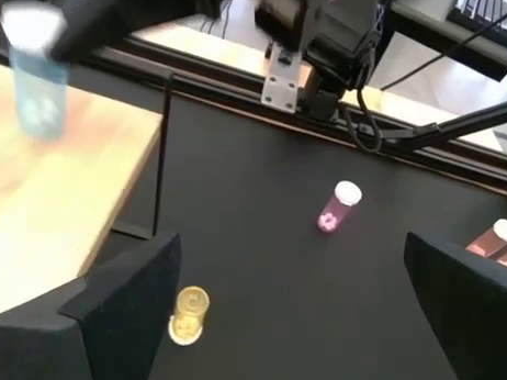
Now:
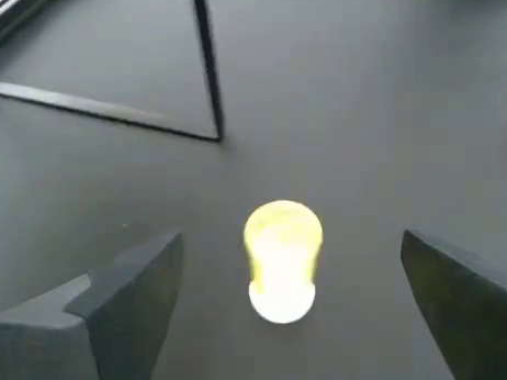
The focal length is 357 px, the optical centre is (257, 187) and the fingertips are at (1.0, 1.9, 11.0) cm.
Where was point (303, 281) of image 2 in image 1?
[199, 324]
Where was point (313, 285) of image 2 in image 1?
[201, 326]
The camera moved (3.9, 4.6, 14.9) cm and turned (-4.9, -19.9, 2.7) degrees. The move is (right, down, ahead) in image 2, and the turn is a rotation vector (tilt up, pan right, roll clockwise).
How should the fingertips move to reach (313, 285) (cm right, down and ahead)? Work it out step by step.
Match in image 1: (201, 326)
Lens distortion: small
Without the rotation = (201, 326) rotated by (4.9, 19.9, -2.7) degrees = (332, 292)
Shift in x = 332 − 313 = 19 px
Pixels from centre = 332 − 257 = 75 px
Depth = (focal length × move right − pixels from centre × move ahead) / shift = (357 × 3.9 − 75 × 14.9) / 19 = (1392.3 − 1117.5) / 19 = 274.8 / 19 = 14.5 cm
Right of the camera = (x − centre x) × depth / focal length = (313 − 257) × 14.5 / 357 = 2.3 cm
Down from the camera = (y − centre y) × depth / focal length = (285 − 187) × 14.5 / 357 = 4.0 cm
From the fingertips = (right, down, depth) − fingertips = (2.3, 4.0, 14.5) − (1.0, 1.9, 11.0) = (1.3, 2.1, 3.5) cm
Between the fingers? no
